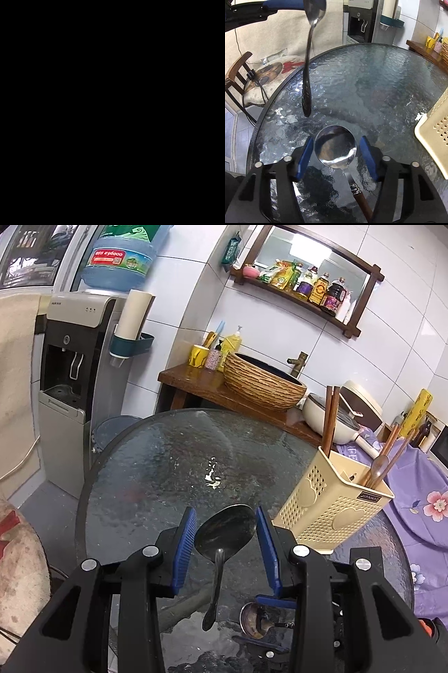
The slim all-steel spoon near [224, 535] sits 115 mm from the camera.
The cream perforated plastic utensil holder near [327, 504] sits 224 mm from the camera.
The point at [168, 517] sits 274 mm from the camera.
